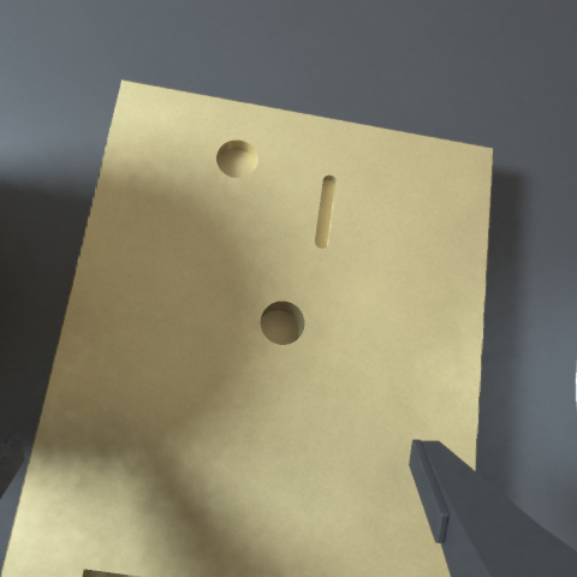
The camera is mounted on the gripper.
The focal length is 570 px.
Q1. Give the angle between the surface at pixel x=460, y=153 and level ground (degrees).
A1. 0 degrees

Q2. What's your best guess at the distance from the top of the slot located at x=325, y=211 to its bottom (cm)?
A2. 0.3 centimetres

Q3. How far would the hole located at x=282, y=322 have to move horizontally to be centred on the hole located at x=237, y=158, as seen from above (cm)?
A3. 5.2 centimetres

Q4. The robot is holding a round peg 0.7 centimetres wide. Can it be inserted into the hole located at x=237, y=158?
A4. yes

